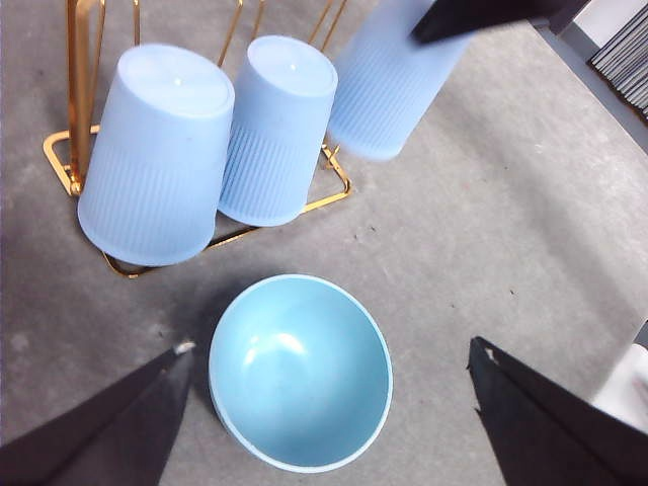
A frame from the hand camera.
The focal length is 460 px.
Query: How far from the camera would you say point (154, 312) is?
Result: 12.6 in
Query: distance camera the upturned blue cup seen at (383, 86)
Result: 12.1 in
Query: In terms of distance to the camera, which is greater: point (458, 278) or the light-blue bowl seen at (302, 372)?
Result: point (458, 278)
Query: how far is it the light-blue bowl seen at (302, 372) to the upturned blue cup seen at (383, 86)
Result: 8.1 in
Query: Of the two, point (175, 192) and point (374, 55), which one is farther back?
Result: point (374, 55)
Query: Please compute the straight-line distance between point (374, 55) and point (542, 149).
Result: 17.8 in
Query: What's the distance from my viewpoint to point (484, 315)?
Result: 17.7 in
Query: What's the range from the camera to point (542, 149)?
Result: 26.0 in
